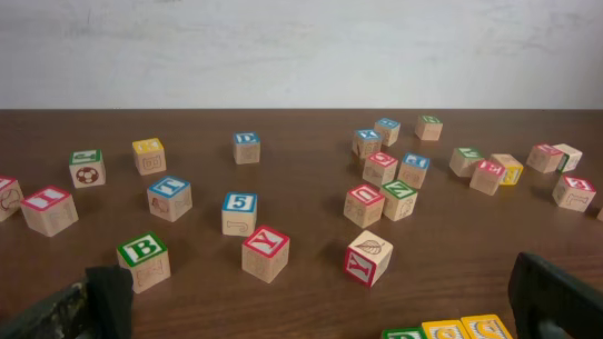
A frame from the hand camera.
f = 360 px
Q: With the gripper opened to 3 cm, will the red-lettered cube at 48,205 fit between the fingers?
A: Nope
